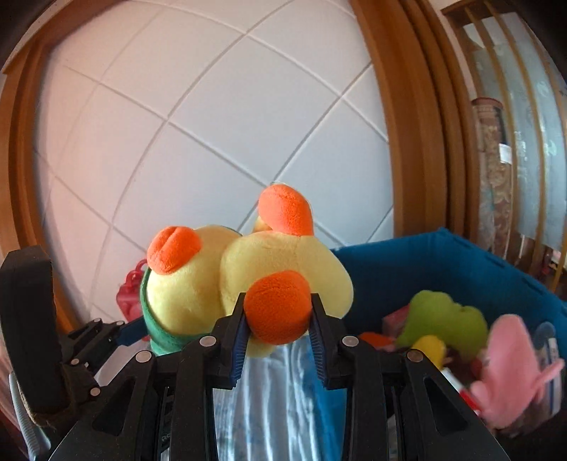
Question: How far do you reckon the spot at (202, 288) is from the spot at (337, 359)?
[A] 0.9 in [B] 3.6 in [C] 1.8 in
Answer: [B] 3.6 in

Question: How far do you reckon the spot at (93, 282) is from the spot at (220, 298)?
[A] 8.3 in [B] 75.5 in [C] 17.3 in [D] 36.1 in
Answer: [D] 36.1 in

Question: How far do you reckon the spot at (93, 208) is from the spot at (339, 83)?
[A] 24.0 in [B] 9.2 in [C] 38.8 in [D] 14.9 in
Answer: [C] 38.8 in

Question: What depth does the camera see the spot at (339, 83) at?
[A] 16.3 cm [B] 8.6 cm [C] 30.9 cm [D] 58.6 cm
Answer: [D] 58.6 cm

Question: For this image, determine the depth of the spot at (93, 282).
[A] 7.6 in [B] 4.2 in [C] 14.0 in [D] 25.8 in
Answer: [D] 25.8 in

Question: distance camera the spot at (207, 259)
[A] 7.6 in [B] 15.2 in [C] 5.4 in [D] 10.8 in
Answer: [C] 5.4 in

